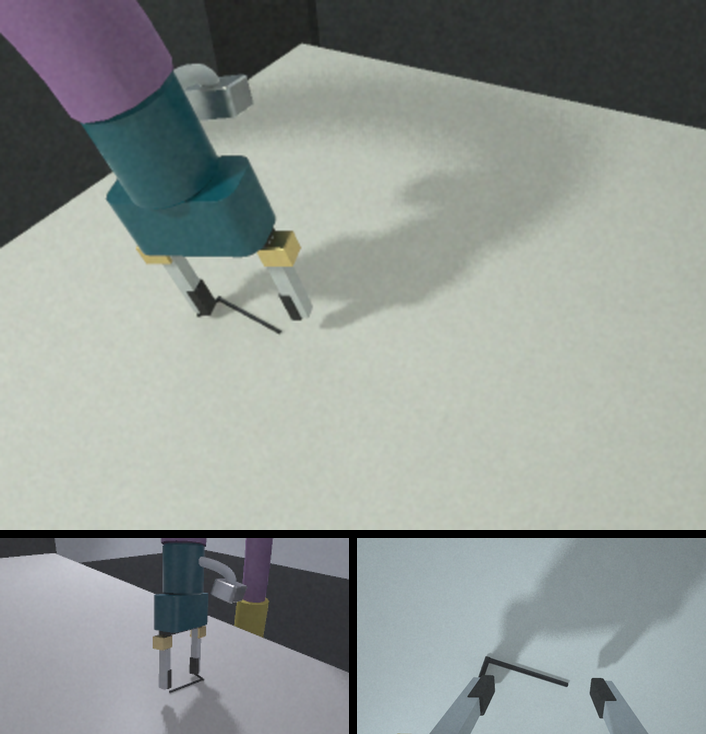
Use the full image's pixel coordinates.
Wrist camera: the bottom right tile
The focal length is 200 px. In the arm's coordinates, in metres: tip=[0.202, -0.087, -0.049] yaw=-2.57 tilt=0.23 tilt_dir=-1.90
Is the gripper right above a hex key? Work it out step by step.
Hex key: pixel (519, 670)
Spot straight below the gripper: (539, 679)
Offset right in the picture ≈ -0.017 m
Offset up in the picture ≈ 0.009 m
Picture right, in the arm's axes = (cos(yaw), sin(yaw)) = (cos(-2.57), sin(-2.57)) = (-0.841, -0.541)
Picture up, in the arm's axes = (-sin(yaw), cos(yaw)) = (0.541, -0.841)
Move = offset right × picture right + offset up × picture up = -0.017 × (-0.841, -0.541) + 0.009 × (0.541, -0.841) = (0.019, 0.002) m
Target = tip + move = (0.202, -0.087) + (0.019, 0.002) = (0.221, -0.085) m
Length of the move = √(0.019² + 0.002²) = 0.019 m
Lined up (within 0.02 m)? 0.019 < 0.02, so yes
